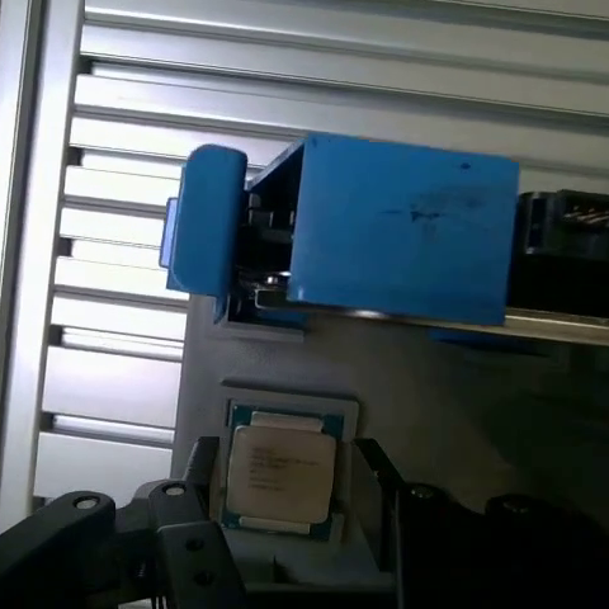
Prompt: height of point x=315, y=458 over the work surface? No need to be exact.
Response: 2 cm.

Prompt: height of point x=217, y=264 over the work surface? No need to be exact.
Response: 16 cm.

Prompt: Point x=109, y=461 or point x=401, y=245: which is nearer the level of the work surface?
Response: Point x=109, y=461.

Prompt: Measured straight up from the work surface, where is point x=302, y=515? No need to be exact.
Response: 2 cm.

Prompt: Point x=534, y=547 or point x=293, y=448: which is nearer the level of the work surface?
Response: Point x=293, y=448.

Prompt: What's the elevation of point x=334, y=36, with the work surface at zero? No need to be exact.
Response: 0 cm.

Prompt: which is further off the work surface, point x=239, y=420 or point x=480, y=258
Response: Point x=480, y=258.

